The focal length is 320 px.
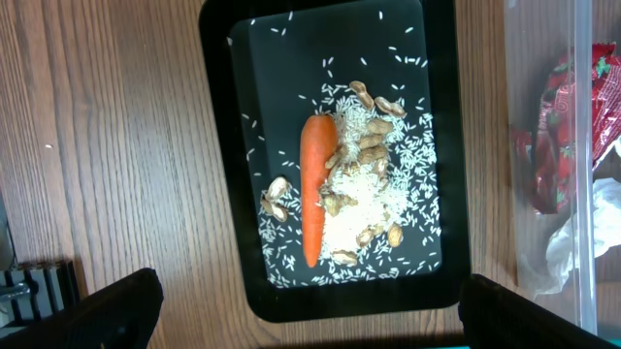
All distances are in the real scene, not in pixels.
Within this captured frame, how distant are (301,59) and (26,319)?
35.5cm

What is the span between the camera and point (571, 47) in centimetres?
23.2

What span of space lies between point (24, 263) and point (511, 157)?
482 mm

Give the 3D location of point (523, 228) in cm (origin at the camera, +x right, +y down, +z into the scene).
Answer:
(19.3, 4.8, 28.5)

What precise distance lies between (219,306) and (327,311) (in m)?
0.108

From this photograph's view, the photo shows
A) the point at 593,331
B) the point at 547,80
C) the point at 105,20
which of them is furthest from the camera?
the point at 105,20

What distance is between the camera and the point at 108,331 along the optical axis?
0.234ft

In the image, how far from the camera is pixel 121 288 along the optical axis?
77mm

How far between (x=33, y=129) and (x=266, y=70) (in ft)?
0.757

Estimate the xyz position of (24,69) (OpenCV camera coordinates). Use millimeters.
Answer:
(-264, -98, 287)

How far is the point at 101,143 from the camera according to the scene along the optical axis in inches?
11.60

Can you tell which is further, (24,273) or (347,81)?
(24,273)

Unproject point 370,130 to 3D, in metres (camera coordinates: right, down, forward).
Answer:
(0.050, -0.039, 0.273)

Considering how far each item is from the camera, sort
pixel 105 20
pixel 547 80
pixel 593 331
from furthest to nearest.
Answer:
1. pixel 105 20
2. pixel 547 80
3. pixel 593 331

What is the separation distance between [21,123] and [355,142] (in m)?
0.314

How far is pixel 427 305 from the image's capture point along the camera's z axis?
29.4cm

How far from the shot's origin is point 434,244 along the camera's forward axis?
0.292 m

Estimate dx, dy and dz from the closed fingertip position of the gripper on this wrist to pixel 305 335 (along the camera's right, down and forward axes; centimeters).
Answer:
(-0.6, 12.7, 22.0)

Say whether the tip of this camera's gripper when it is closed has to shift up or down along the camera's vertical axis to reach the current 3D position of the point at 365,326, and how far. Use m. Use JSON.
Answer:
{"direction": "down", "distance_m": 0.115}

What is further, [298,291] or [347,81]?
[298,291]

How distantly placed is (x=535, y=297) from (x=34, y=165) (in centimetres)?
48.9

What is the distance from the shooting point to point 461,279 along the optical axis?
0.293 meters

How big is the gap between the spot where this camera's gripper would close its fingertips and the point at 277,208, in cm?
19.7

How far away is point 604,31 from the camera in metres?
0.254

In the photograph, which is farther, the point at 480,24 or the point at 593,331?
the point at 480,24

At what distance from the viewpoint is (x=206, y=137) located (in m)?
0.288

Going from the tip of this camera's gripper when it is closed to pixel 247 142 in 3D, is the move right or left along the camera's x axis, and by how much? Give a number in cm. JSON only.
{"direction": "left", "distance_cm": 5.7}
